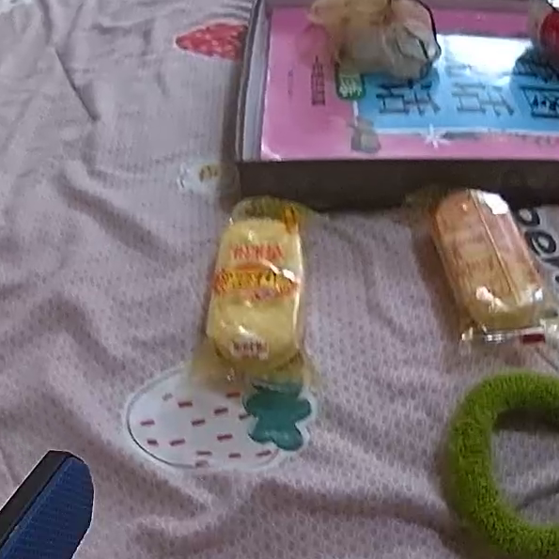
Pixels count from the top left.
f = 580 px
(1) What width must the gripper clear to close on the yellow snack pack at x=256, y=320 (centimetres)?
Solution: 3.8 cm
